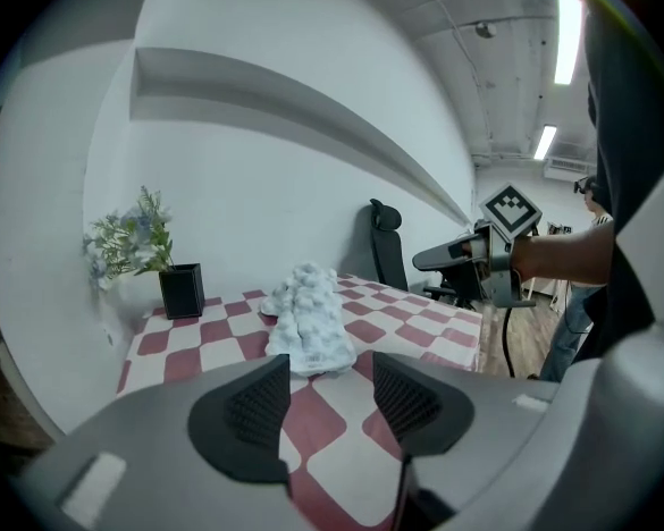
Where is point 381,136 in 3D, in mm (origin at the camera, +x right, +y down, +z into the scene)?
(254, -667, 745)

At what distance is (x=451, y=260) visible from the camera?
213 mm

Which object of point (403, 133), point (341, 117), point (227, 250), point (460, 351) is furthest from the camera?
point (403, 133)

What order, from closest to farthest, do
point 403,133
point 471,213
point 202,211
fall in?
point 202,211 → point 403,133 → point 471,213

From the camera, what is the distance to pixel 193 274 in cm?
33.4

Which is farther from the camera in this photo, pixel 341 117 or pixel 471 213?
pixel 471 213

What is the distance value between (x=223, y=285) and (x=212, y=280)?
1.51 inches

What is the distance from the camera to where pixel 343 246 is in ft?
2.912

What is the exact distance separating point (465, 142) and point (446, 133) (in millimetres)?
1832

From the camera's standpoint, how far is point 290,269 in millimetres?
703

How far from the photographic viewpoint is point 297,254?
2.354 feet

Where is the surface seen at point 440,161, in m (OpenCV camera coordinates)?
(1.064, -1.029, 1.365)

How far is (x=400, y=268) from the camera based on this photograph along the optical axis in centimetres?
106.8

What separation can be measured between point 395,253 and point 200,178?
1031mm

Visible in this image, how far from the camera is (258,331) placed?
332 mm

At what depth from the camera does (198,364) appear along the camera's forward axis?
21.3 centimetres

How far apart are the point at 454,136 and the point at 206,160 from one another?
292.7 cm

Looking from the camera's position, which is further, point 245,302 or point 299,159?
point 299,159

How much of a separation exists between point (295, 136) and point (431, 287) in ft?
3.968

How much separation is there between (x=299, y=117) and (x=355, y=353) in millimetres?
857

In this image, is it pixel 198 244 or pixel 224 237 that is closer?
pixel 198 244

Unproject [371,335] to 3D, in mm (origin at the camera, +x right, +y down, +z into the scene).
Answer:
(85, 150, 344)

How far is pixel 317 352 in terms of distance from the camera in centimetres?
26.7
